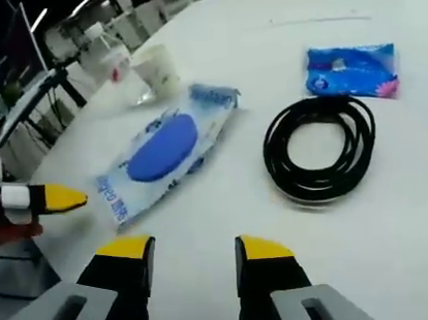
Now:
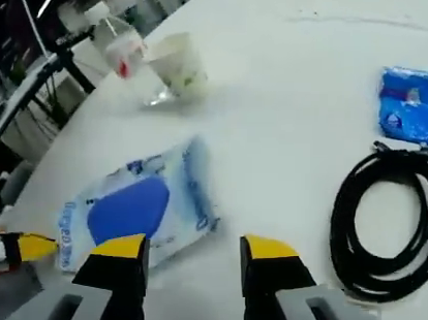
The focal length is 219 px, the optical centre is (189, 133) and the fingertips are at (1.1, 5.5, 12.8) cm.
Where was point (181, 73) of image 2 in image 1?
[158, 74]
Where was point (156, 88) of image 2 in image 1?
[141, 91]
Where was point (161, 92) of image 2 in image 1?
[144, 94]
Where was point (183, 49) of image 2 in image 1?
[159, 55]
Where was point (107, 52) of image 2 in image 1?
[101, 63]
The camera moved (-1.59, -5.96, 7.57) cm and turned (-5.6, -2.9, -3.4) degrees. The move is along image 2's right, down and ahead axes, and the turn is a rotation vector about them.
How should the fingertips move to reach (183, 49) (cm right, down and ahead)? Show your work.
In image 1: (159, 55)
Lens distortion: too large to triangulate
Estimated depth ≈ 24.0 cm
Right of the camera ≈ -0.7 cm
Down from the camera ≈ -9.8 cm
Offset = (right, down, depth) − fingertips = (-0.7, -9.8, 24.0) − (1.1, 5.5, 12.8) = (-1.8, -15.3, 11.2) cm
If I closed now, would that point be between the fingertips? no
